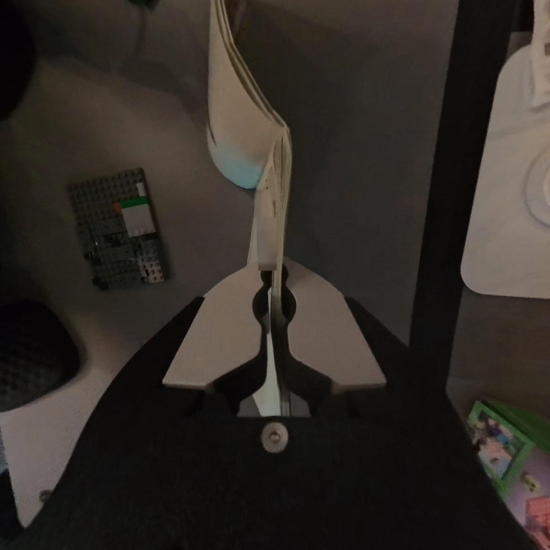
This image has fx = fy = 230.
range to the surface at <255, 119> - 10.0 cm.
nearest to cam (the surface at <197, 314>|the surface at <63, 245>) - The surface at <197, 314>.
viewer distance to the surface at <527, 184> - 22.3 cm.
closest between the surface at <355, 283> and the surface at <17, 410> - The surface at <355, 283>.
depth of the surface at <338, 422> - 5.2 cm.
